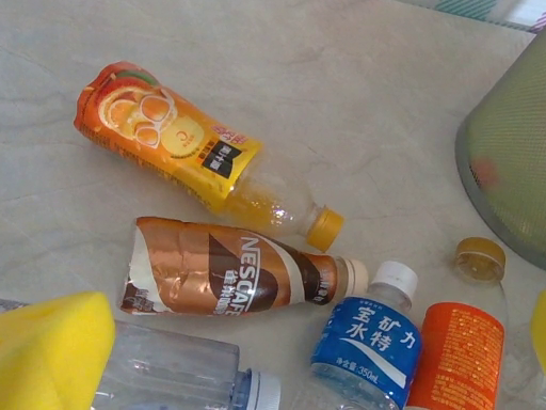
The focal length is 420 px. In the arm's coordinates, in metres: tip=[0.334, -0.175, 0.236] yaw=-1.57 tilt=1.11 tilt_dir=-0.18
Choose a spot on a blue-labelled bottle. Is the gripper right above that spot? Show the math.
Blue-labelled bottle: at (365, 357)
Where the gripper would land: (216, 396)
Gap right in the image: about 0.081 m
Gap up in the image: about 0.021 m
Image right, in the arm's axes = (cos(yaw), sin(yaw)) = (cos(-1.57), sin(-1.57)) = (0.001, -1.000)
Image up, in the arm's axes = (-sin(yaw), cos(yaw)) = (1.000, 0.001)
Move = gap right * image right + gap up * image up = 0.081 * (0.001, -1.000) + 0.021 * (1.000, 0.001) = (0.021, -0.081) m
Goal = tip + move = (0.334, -0.175) + (0.021, -0.081) = (0.355, -0.256) m
Distance to move = sqrt(0.021^2 + (-0.081)^2) = 0.084 m
Lined up (within 0.02 m)? 0.084 >= 0.02, so no
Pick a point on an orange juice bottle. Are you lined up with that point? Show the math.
Orange juice bottle: at (130, 115)
Where the gripper would land: (216, 396)
Gap right in the image: about -0.081 m
Gap up in the image: about 0.163 m
Image right, in the arm's axes = (cos(yaw), sin(yaw)) = (cos(-1.57), sin(-1.57)) = (0.001, -1.000)
Image up, in the arm's axes = (-sin(yaw), cos(yaw)) = (1.000, 0.001)
Move = gap right * image right + gap up * image up = -0.081 * (0.001, -1.000) + 0.163 * (1.000, 0.001) = (0.163, 0.081) m
Goal = tip + move = (0.334, -0.175) + (0.163, 0.081) = (0.497, -0.094) m
Distance to move = sqrt(0.163^2 + 0.081^2) = 0.182 m
Lined up (within 0.02 m)? 0.182 >= 0.02, so no
